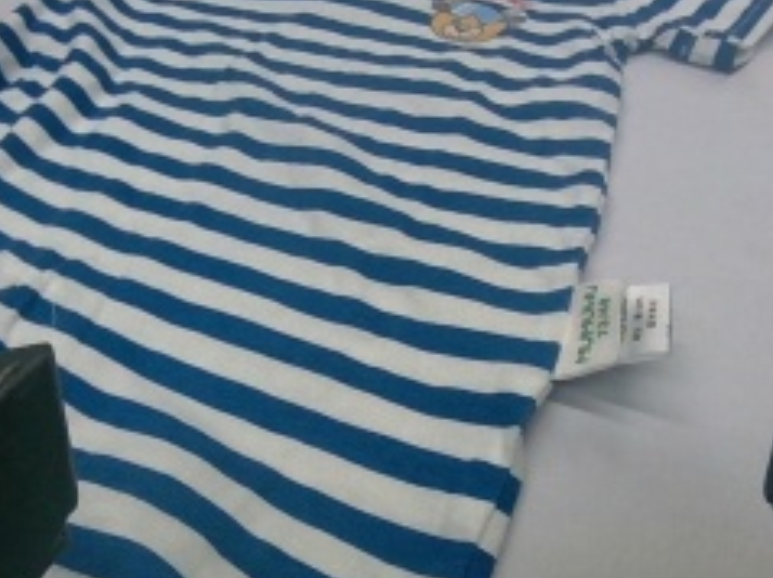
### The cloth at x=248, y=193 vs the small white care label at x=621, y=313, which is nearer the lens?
Looks like the small white care label.

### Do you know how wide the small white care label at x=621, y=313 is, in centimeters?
I'd estimate 2.3 centimeters.

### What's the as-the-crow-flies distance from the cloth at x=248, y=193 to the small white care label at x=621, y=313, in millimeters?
Straight line: 123 millimeters.

